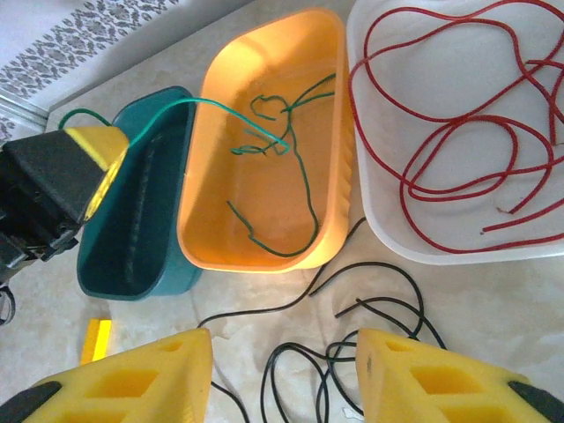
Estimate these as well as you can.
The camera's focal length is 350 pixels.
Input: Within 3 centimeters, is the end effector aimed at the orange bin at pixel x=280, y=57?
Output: no
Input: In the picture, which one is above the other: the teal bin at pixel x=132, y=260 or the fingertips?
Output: the teal bin at pixel x=132, y=260
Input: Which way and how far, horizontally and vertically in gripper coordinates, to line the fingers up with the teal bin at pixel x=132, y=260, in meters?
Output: 0.196 meters to the left / 0.178 meters down
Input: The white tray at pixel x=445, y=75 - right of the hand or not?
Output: yes
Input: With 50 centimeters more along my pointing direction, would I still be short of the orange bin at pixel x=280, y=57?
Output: no
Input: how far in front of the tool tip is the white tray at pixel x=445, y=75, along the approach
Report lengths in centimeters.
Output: roughly 25.0 centimeters
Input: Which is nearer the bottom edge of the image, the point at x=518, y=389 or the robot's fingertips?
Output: the point at x=518, y=389
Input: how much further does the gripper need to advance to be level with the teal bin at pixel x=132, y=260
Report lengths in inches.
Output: roughly 12.4 inches
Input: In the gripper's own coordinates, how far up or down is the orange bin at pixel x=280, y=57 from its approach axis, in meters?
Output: 0.063 meters up
